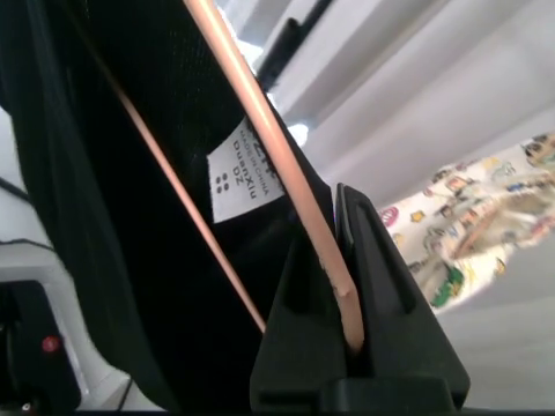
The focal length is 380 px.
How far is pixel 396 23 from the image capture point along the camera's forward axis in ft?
3.430

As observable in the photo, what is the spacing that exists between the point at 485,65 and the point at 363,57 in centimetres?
40.9

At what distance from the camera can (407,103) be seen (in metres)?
1.083

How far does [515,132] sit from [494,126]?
5.4 cm

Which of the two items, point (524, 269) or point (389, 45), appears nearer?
point (524, 269)

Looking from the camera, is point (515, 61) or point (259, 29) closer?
point (515, 61)

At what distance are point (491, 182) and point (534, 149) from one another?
6.8 centimetres

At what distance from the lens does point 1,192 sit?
41.35 inches

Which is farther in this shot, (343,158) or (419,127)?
(343,158)

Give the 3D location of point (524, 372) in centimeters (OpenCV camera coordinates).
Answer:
(66.0, 44.1, 93.9)

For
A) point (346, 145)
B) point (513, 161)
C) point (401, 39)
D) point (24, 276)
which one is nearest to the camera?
point (513, 161)

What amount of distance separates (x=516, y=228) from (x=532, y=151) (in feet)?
0.472

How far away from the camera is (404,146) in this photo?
112.9 centimetres

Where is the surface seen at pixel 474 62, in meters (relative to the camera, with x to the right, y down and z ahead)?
(0.489, -0.360, 0.883)

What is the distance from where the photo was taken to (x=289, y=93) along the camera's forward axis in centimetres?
147.0

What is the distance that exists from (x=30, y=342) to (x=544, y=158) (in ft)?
3.084

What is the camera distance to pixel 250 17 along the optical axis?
5.091 feet

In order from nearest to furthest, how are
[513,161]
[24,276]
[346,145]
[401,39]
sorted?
[513,161] < [24,276] < [401,39] < [346,145]

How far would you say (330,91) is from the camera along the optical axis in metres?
1.340

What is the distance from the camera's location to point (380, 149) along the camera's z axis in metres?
1.212

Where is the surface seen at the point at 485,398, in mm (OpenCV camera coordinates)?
(622, 570, 1061)

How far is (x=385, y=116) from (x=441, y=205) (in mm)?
673

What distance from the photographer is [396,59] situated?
1080mm
